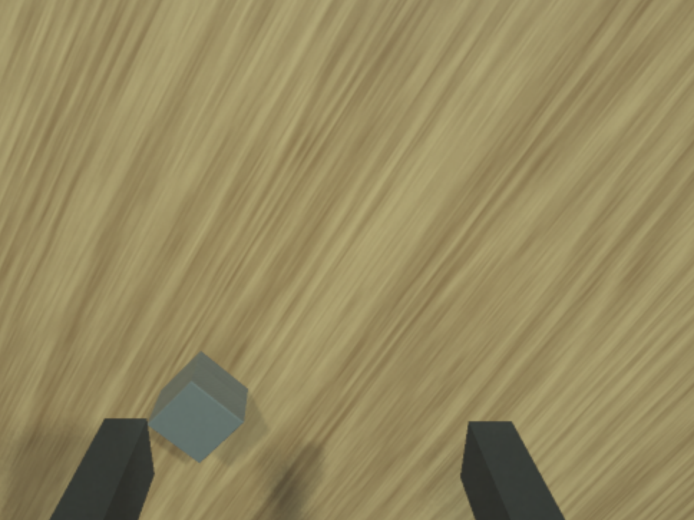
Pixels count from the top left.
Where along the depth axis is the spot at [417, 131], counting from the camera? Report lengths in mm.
The depth of the spot at [417, 131] is 238 mm.
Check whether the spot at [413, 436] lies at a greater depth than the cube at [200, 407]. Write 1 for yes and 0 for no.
1
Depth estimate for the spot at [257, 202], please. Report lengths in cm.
The distance from the camera to the spot at [257, 202] is 23.9 cm.
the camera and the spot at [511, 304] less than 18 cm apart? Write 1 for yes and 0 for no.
0
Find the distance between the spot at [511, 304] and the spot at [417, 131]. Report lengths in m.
The estimated distance from the spot at [417, 131] to the spot at [511, 304] is 0.090 m.
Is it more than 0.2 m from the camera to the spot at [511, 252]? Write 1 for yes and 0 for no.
1
